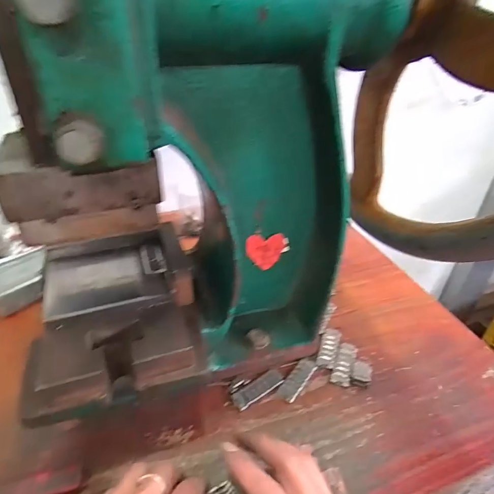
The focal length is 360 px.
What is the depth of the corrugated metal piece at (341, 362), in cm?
37.2
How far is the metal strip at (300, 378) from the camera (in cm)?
35.6
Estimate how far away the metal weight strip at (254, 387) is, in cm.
34.4
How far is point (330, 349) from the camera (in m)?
0.384
